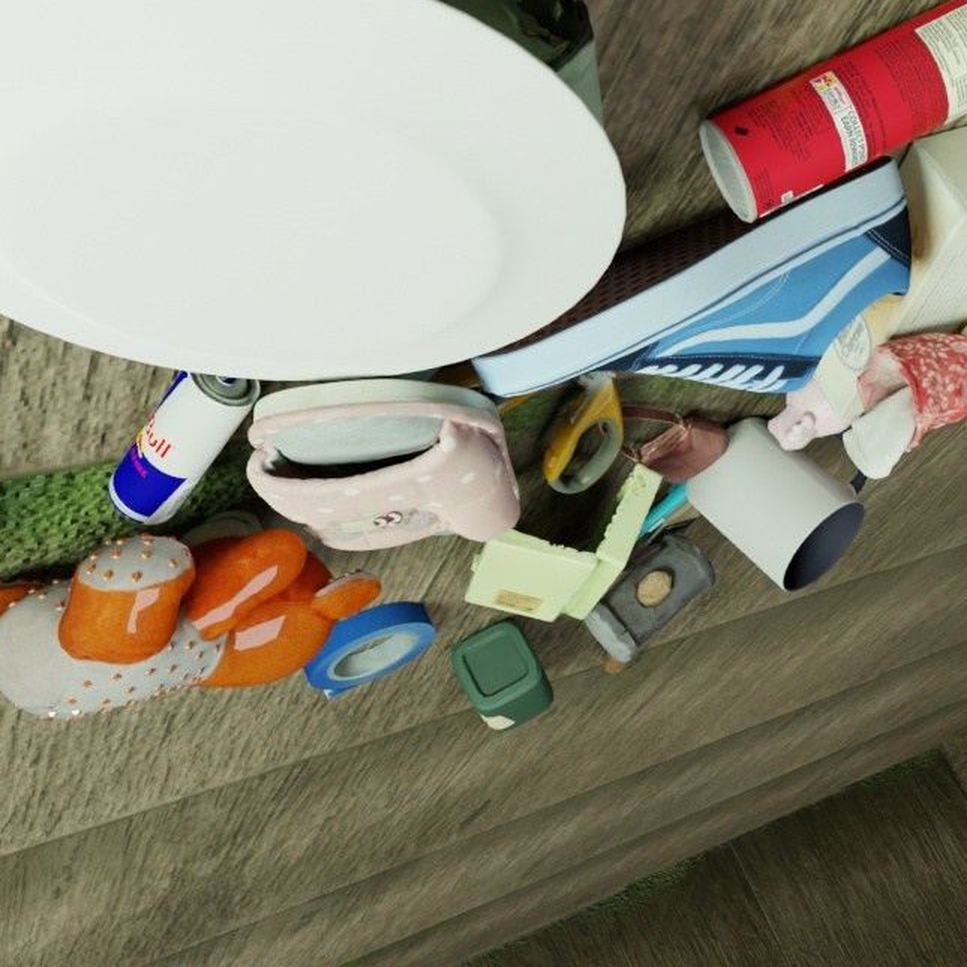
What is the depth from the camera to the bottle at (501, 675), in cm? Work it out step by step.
Edges: (477, 631), (528, 721)
Real span parallel to the image plane ≈ 8.3 cm
Span in pixels = √((528 − 477)² + (721 − 631)²) = 103 px
Focal length ≈ 1380 px
Depth = focal length × real span / span in pixels = 1380 × 8.3 / 103 = 111.2 cm
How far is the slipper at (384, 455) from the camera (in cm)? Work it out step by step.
Edges: (247, 475), (509, 455)
Real span parallel to the image plane ≈ 12.9 cm
Span in pixels = √((509 − 247)² + (475 − 455)²) = 263 px
Depth = focal length × real span / span in pixels = 1380 × 12.9 / 263 = 67.7 cm
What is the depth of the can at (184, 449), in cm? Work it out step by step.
Edges: (226, 377), (129, 520)
Real span parallel to the image plane ≈ 7.7 cm
Span in pixels = √((226 − 129)² + (520 − 377)²) = 173 px
Depth = focal length × real span / span in pixels = 1380 × 7.7 / 173 = 61.4 cm
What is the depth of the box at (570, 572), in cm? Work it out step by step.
Edges: (465, 593), (658, 492)
Real span parallel to the image plane ≈ 14.2 cm
Span in pixels = √((658 − 465)² + (593 − 492)²) = 218 px
Depth = focal length × real span / span in pixels = 1380 × 14.2 / 218 = 89.9 cm
